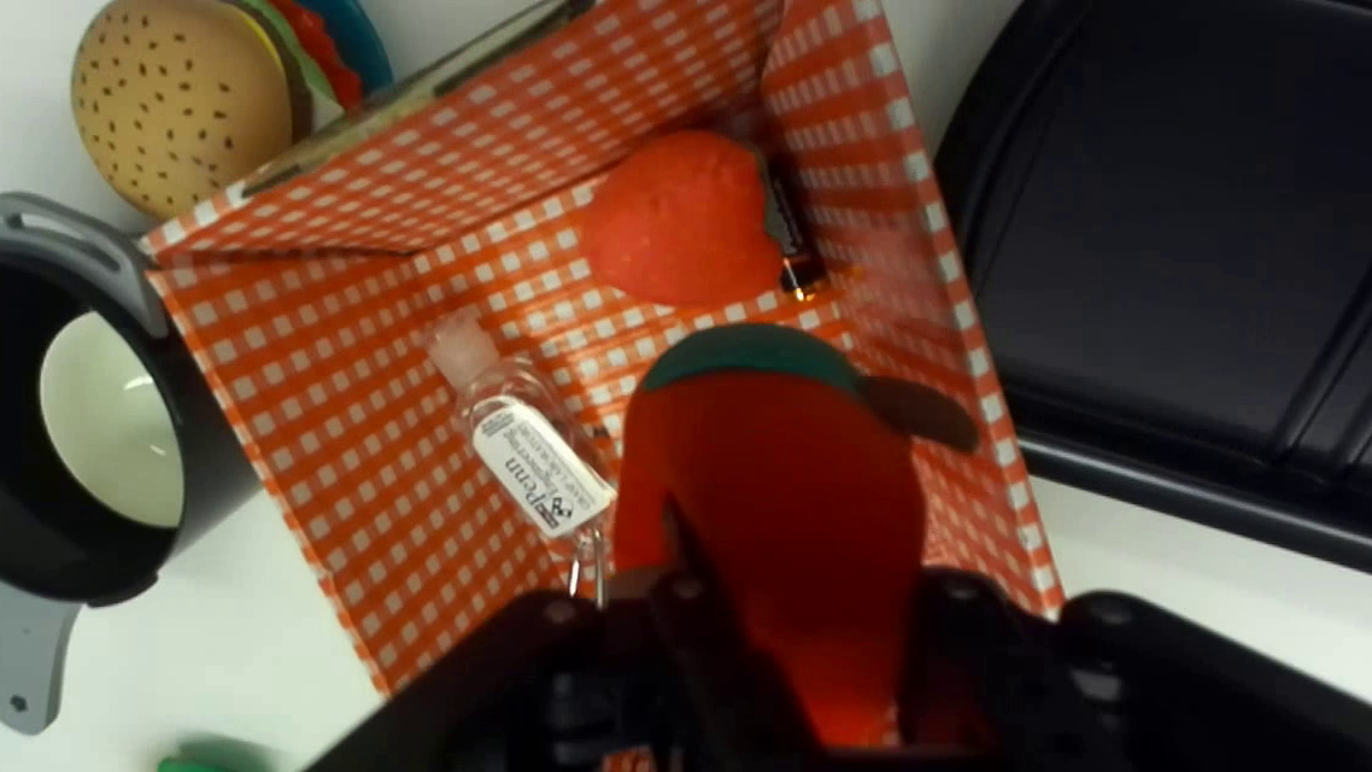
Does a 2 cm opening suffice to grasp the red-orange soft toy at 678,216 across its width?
no
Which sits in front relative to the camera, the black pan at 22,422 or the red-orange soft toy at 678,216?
the red-orange soft toy
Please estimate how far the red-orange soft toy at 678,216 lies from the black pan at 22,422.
10.2 in
